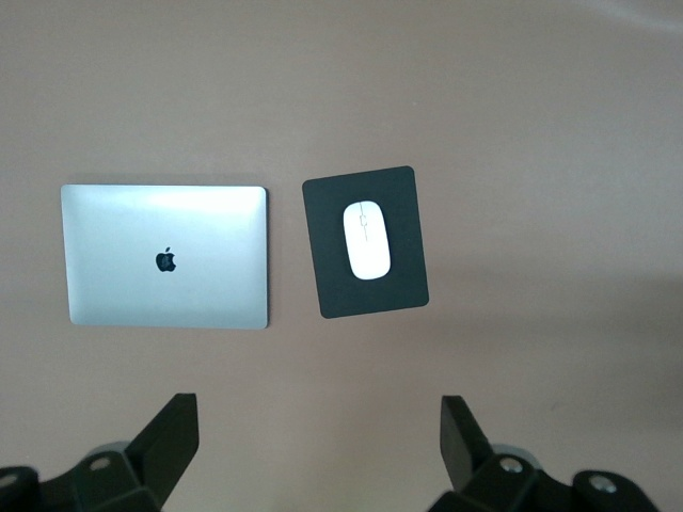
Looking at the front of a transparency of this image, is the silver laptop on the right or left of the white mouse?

left

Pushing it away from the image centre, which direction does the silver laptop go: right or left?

left

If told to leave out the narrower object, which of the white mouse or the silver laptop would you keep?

the silver laptop

